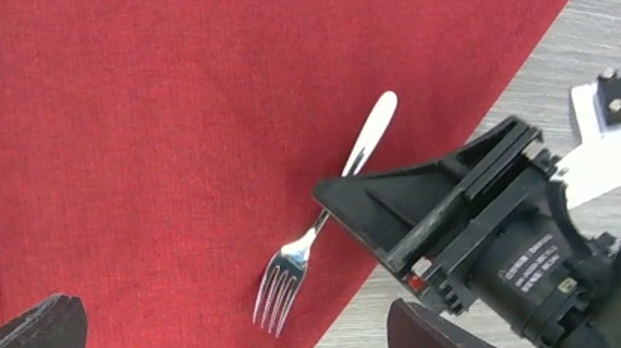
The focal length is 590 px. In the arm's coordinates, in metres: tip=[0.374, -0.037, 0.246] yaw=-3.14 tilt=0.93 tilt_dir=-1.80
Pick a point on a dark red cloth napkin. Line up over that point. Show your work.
Dark red cloth napkin: pixel (178, 64)
Spot straight below the gripper: (127, 272)
Error right in the picture ~ 0.030 m
Error up in the picture ~ 0.132 m
Picture right, in the arm's axes = (cos(yaw), sin(yaw)) = (cos(-3.14), sin(-3.14)) = (-1.000, -0.002)
Picture up, in the arm's axes = (-sin(yaw), cos(yaw)) = (0.002, -1.000)
Move = error right * picture right + error up * picture up = 0.030 * (-1.000, -0.002) + 0.132 * (0.002, -1.000) = (-0.030, -0.132) m
Goal = tip + move = (0.374, -0.037) + (-0.030, -0.132) = (0.344, -0.169) m
Distance to move = sqrt((-0.030)**2 + (-0.132)**2) = 0.135 m
Lined up already (within 0.02 m)? 0.135 >= 0.02, so no
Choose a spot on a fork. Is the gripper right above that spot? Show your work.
Fork: pixel (285, 274)
Spot straight below the gripper: (127, 272)
Error right in the picture ~ 0.105 m
Error up in the picture ~ -0.002 m
Picture right, in the arm's axes = (cos(yaw), sin(yaw)) = (cos(-3.14), sin(-3.14)) = (-1.000, -0.002)
Picture up, in the arm's axes = (-sin(yaw), cos(yaw)) = (0.002, -1.000)
Move = error right * picture right + error up * picture up = 0.105 * (-1.000, -0.002) + (-0.002) * (0.002, -1.000) = (-0.105, 0.002) m
Goal = tip + move = (0.374, -0.037) + (-0.105, 0.002) = (0.269, -0.035) m
Distance to move = sqrt((-0.105)**2 + 0.002**2) = 0.105 m
Lined up (within 0.02 m)? 0.105 >= 0.02, so no
